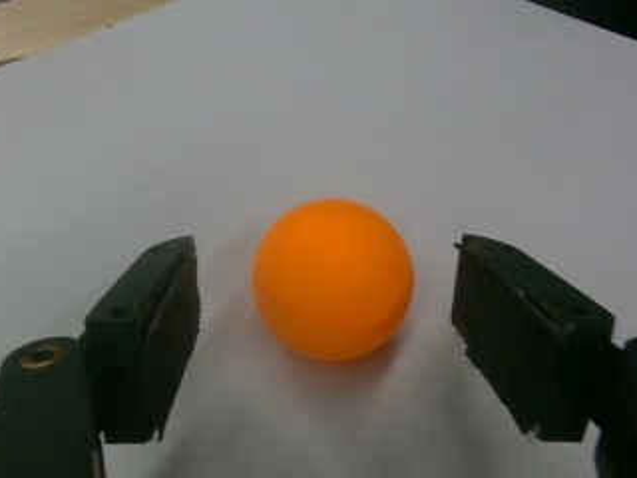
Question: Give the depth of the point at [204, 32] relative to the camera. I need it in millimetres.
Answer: Its depth is about 211 mm.

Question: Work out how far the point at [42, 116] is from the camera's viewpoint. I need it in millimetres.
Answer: Depth: 161 mm.

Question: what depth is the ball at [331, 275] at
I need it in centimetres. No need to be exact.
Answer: The ball at [331, 275] sits about 9 cm away.

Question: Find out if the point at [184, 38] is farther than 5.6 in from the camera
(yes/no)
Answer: Yes.

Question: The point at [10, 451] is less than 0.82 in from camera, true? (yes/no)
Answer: No.

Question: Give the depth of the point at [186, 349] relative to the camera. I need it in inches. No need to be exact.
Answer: 3 in.

